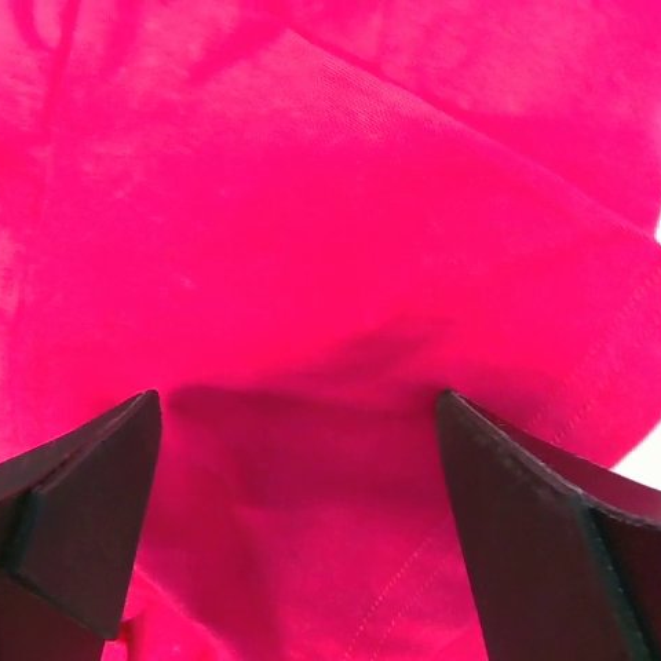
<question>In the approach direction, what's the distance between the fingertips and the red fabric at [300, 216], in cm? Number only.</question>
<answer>3.0</answer>
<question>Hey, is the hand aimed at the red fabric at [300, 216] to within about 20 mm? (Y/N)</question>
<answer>N.</answer>
